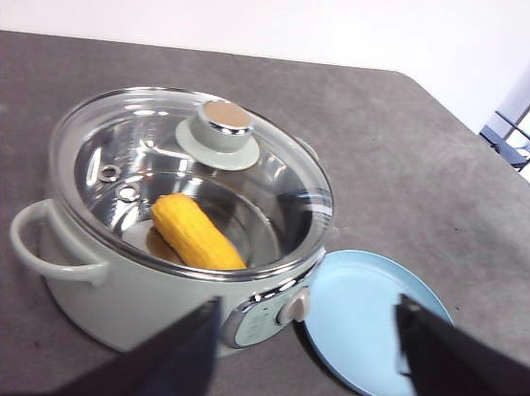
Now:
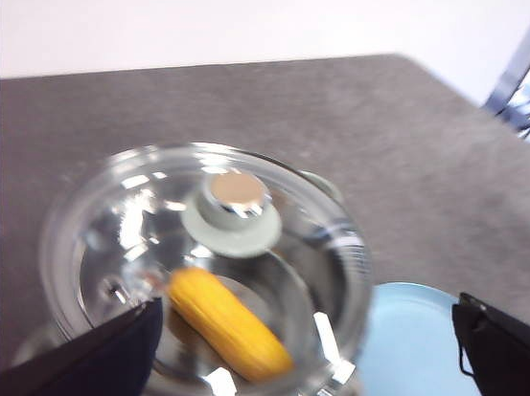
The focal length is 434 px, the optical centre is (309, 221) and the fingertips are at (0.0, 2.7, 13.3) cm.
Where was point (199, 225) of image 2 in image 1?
[189, 140]
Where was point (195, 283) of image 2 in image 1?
[178, 203]
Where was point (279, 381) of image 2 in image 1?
[236, 271]
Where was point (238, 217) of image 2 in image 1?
[223, 133]
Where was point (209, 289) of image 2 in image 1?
[189, 210]
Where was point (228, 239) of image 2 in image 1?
[211, 154]
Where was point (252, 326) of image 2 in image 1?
[221, 244]
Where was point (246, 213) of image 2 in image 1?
[231, 131]
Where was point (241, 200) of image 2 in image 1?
[229, 123]
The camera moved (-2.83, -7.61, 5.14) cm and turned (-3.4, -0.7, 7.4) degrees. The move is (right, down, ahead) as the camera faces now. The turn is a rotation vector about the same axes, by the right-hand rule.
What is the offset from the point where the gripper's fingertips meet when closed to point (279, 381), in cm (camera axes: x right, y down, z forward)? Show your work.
Same point in image 1: (236, 271)
Lens distortion: small
Without the rotation = (236, 271) rotated by (3.4, 0.7, -7.4) degrees = (247, 254)
Parallax in y = 254 - 381 = -127 px
Pixels from centre = 254 - 221 = 33 px
Depth = (focal length * move down - pixels from centre * move ahead) / parallax = (434 * (-7.61) - 33 * 5.14) / (-127) = (-3302.74 - 169.62) / (-127) = -3472.36 / (-127) = 27.3 cm
Right of the camera = (x - centre x) * depth / focal length = (279 - 309) * 27.3 / 434 = -1.9 cm
Down from the camera = (y - centre y) * depth / focal length = (381 - 221) * 27.3 / 434 = 10.1 cm
From the fingertips = (right, down, depth) - fingertips = (-1.9, 10.1, 27.3) - (0.0, 2.7, 13.3) = (-1.9, 7.4, 14.0) cm
Is that point where the fingertips would close? no
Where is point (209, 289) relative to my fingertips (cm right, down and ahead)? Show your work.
Same point in image 1: (189, 210)
Lens distortion: small
Without the rotation = (189, 210) rotated by (3.4, 0.7, -7.4) degrees = (192, 200)
Parallax in y = 200 - 289 = -89 px
Pixels from centre = 200 - 221 = -21 px
Depth = (focal length * move down - pixels from centre * move ahead) / parallax = (434 * (-7.61) - (-21) * 5.14) / (-89) = (-3302.74 - (-107.94)) / (-89) = -3194.8 / (-89) = 35.9 cm
Right of the camera = (x - centre x) * depth / focal length = (209 - 309) * 35.9 / 434 = -8.3 cm
Down from the camera = (y - centre y) * depth / focal length = (289 - 221) * 35.9 / 434 = 5.6 cm
From the fingertips = (right, down, depth) - fingertips = (-8.3, 5.6, 35.9) - (0.0, 2.7, 13.3) = (-8.3, 2.9, 22.6) cm
Is that point where the fingertips would close? no
